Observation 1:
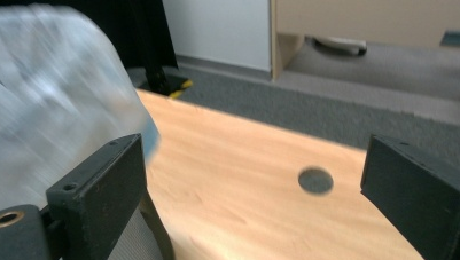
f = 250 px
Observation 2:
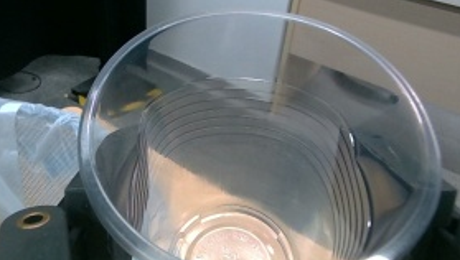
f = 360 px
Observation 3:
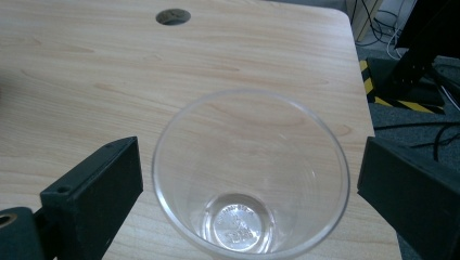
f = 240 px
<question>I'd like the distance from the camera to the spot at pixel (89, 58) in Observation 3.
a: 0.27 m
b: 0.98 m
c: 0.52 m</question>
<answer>a</answer>
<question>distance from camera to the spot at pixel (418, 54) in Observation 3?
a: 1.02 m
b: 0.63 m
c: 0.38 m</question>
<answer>a</answer>
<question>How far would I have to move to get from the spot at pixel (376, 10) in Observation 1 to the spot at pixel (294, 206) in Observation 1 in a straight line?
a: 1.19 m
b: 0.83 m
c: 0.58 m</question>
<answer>a</answer>
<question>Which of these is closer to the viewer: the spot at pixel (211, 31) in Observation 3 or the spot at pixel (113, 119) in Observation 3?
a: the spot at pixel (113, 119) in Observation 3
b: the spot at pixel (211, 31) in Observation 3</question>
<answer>a</answer>
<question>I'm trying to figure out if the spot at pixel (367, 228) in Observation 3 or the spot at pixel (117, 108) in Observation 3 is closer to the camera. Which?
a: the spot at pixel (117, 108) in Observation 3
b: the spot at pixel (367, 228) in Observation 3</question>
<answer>b</answer>
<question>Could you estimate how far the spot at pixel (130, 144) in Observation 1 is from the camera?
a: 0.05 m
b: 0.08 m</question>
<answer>b</answer>
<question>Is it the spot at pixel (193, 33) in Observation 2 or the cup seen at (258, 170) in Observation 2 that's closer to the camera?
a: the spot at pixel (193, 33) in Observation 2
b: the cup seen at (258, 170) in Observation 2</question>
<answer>a</answer>
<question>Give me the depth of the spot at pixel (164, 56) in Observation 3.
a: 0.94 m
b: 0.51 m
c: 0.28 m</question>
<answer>c</answer>
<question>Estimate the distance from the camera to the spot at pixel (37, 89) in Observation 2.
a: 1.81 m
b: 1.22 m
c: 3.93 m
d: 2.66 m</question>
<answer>a</answer>
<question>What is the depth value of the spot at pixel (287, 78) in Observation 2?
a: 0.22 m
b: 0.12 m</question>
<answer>b</answer>
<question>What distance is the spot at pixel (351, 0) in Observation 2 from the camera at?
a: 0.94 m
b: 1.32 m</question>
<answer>b</answer>
